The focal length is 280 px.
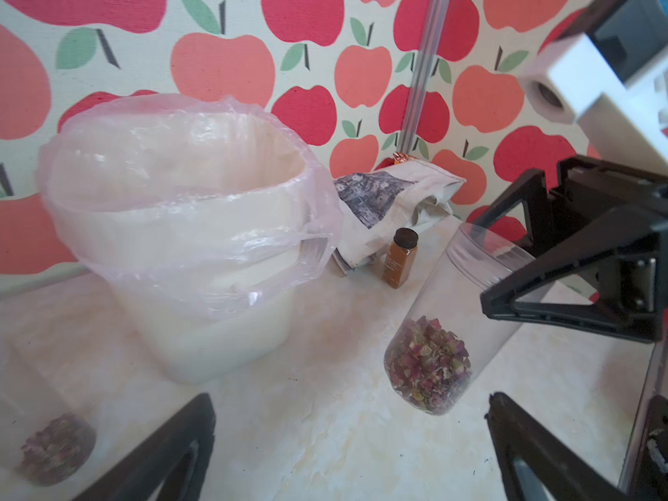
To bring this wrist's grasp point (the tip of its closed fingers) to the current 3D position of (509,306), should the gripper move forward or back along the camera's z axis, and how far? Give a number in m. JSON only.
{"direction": "forward", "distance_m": 0.050}

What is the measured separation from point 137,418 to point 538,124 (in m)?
0.865

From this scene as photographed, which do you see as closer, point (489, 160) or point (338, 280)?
point (338, 280)

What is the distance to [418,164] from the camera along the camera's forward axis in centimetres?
69.4

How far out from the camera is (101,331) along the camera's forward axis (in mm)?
429

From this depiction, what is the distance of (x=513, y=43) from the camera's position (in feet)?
1.937

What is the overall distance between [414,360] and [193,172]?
352 mm

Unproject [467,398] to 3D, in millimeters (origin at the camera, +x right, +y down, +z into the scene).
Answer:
(193, 200, 394)

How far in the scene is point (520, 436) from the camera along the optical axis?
7.5cm

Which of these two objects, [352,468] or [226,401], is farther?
[226,401]

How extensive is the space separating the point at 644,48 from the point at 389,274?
453 millimetres

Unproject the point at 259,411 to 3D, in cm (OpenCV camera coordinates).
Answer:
(-9.3, 19.0, 36.5)

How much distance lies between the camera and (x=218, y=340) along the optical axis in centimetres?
32.8

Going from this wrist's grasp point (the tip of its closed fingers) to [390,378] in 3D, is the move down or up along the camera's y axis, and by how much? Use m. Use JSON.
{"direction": "down", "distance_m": 0.046}

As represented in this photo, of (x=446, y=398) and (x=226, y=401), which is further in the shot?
(x=226, y=401)

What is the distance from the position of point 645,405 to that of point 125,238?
69.6 cm

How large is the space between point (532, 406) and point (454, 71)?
73.4 cm

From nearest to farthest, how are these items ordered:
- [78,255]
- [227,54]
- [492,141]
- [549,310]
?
1. [549,310]
2. [78,255]
3. [227,54]
4. [492,141]

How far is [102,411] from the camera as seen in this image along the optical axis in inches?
13.94

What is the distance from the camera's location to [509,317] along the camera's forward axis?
0.148m

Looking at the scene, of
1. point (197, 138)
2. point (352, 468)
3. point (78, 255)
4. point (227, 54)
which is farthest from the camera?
point (227, 54)

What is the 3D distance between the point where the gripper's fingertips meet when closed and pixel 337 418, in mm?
310

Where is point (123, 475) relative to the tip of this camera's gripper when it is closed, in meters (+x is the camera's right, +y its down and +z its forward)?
(-0.053, -0.002, -0.030)

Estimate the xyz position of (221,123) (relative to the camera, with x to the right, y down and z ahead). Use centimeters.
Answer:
(-14.6, -15.6, 37.5)

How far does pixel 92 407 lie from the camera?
1.168ft

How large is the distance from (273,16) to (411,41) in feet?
1.291

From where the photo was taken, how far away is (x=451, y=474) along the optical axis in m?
0.328
